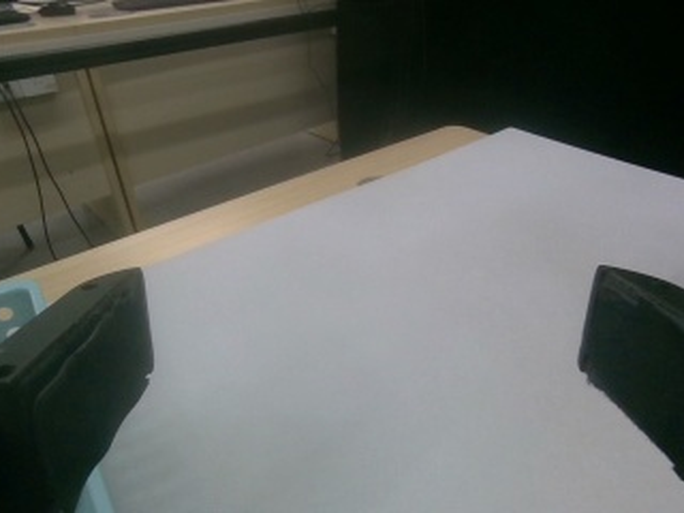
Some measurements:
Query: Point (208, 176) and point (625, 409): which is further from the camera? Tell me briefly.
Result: It's point (208, 176).
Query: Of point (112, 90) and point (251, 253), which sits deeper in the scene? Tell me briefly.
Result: That's point (112, 90).
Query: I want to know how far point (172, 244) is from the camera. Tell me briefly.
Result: Roughly 481 millimetres from the viewpoint.
